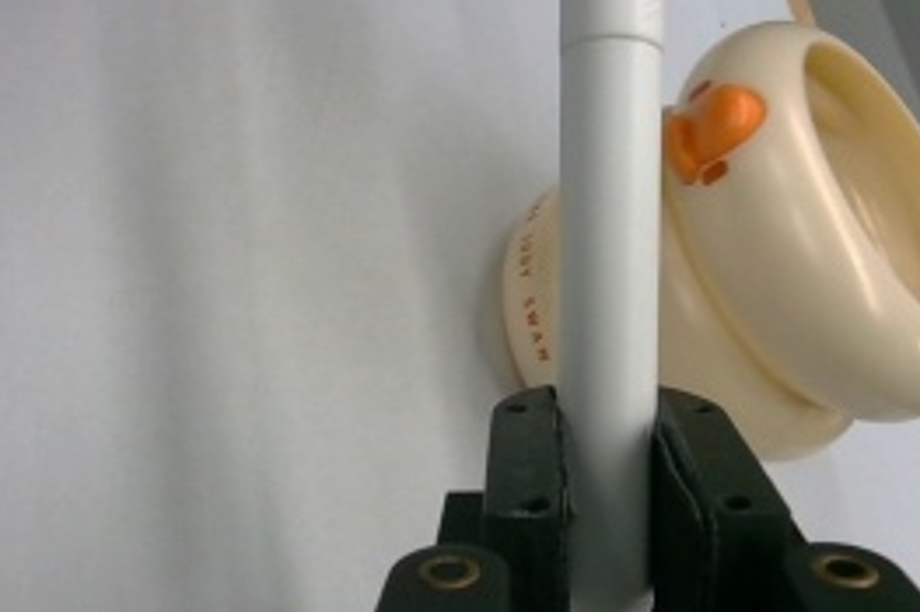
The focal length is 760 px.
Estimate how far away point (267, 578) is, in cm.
15.2
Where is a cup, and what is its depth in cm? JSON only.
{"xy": [816, 267], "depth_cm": 15.0}
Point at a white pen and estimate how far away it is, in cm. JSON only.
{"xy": [610, 246], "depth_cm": 9.0}
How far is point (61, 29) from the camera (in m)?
0.166
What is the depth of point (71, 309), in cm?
14.7
